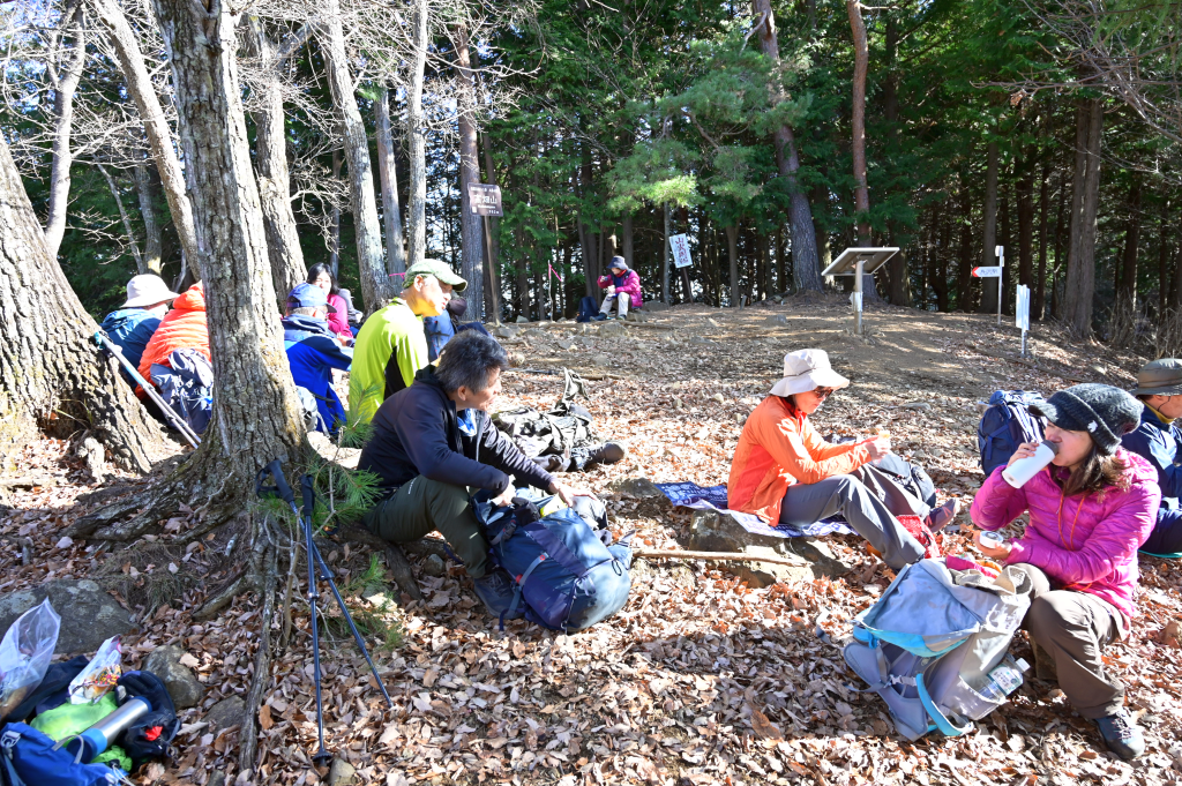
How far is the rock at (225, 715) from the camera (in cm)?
277.7
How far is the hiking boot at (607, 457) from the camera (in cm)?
552.7
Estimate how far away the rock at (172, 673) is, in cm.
281.6
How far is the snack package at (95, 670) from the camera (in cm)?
253.5
